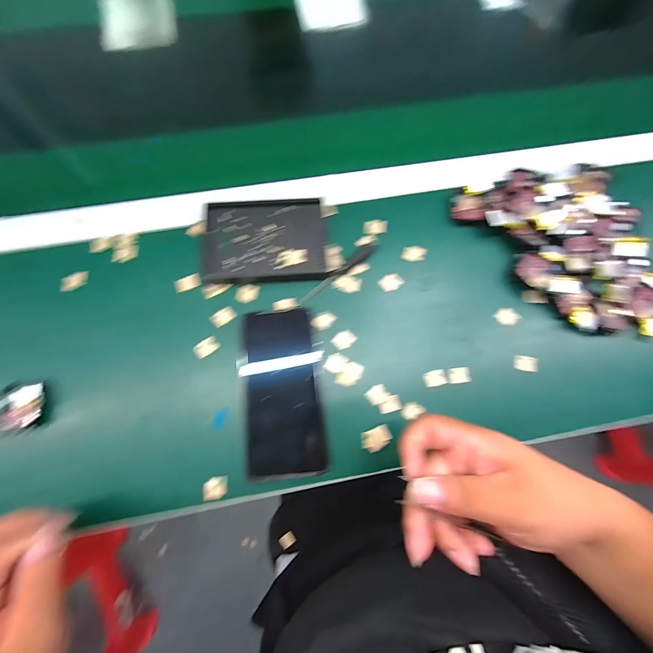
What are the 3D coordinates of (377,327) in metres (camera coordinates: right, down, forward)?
(0.056, 0.001, 0.325)

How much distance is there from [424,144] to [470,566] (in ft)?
4.637

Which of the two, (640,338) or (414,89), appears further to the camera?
(414,89)

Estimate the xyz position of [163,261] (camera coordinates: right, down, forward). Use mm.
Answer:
(-218, -87, 393)

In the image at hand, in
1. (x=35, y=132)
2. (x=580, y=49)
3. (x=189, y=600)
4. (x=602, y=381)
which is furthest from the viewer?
(x=580, y=49)

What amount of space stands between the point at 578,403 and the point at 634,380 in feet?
0.201

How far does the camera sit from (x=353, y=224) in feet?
1.137

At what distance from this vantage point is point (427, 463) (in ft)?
0.710

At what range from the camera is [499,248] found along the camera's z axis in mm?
332

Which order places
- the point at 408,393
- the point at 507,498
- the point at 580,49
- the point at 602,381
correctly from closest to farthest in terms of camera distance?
the point at 507,498 < the point at 408,393 < the point at 602,381 < the point at 580,49

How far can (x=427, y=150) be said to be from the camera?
124.3 centimetres

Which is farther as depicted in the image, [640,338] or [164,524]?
[164,524]

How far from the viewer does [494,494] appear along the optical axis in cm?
19.0

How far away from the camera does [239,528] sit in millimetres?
1014

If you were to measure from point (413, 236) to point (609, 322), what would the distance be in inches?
8.92

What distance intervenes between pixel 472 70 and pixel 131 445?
1413 millimetres

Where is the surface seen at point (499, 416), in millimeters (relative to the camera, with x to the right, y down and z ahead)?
(207, 107, 351)

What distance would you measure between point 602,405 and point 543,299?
160mm

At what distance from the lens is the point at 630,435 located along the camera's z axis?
34.61 inches

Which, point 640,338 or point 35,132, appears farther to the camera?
point 35,132

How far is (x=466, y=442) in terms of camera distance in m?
0.211

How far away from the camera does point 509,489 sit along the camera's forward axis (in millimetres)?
190

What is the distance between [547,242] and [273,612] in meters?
0.536
